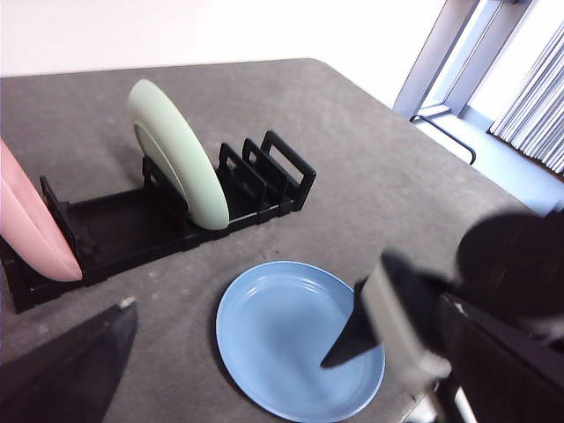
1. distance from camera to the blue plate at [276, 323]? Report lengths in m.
0.478 metres
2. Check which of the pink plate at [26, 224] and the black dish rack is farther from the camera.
the black dish rack
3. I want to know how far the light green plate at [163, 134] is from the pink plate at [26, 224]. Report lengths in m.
0.145 metres
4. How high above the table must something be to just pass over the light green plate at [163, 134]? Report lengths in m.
0.194 metres
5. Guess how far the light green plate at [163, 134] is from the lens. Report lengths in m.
0.400 metres
